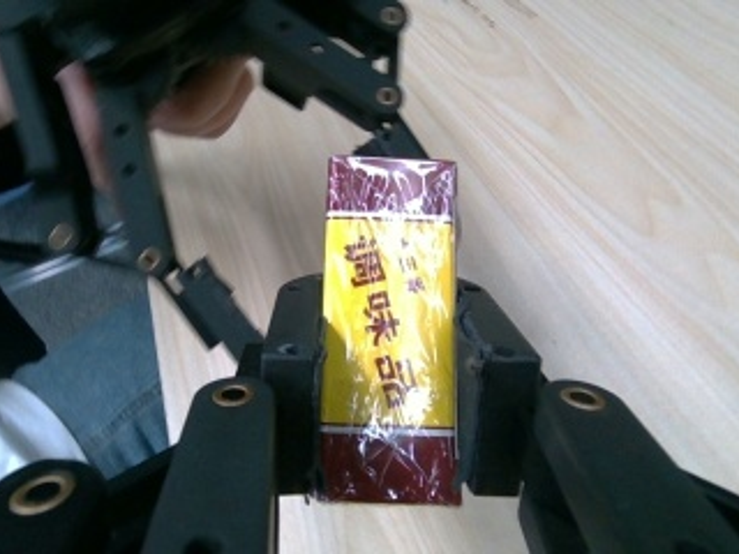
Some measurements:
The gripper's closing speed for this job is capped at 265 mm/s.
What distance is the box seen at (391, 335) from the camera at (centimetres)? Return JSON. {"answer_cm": 9.0}
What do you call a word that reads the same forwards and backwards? It is called a palindrome.
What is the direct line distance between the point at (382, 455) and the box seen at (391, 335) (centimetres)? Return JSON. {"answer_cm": 2.0}
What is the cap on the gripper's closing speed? 265 mm/s
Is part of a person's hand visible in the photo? Yes, part of a hand can be seen at the upper left.
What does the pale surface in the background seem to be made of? It seems to be wood or a wood-look laminate, with a visible grain.
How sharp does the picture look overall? Slightly soft and grainy
